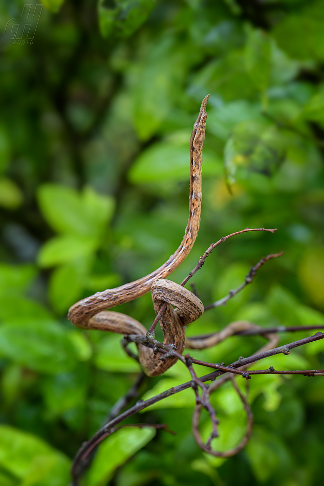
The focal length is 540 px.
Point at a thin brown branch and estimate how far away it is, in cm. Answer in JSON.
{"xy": [199, 266], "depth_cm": 46.3}
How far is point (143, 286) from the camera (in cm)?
48.6
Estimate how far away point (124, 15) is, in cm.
65.9
